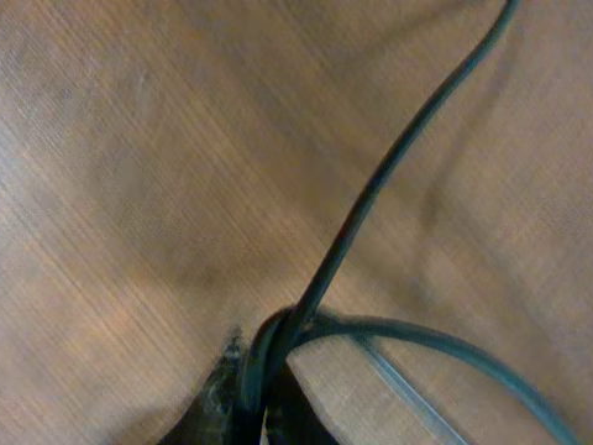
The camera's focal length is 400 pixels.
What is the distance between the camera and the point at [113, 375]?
Approximately 11.2 centimeters.
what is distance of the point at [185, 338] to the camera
11.7 centimeters from the camera.
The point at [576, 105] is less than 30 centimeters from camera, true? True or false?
true
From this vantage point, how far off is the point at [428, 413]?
Roughly 13.2 centimeters.
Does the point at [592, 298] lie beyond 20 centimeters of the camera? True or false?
false
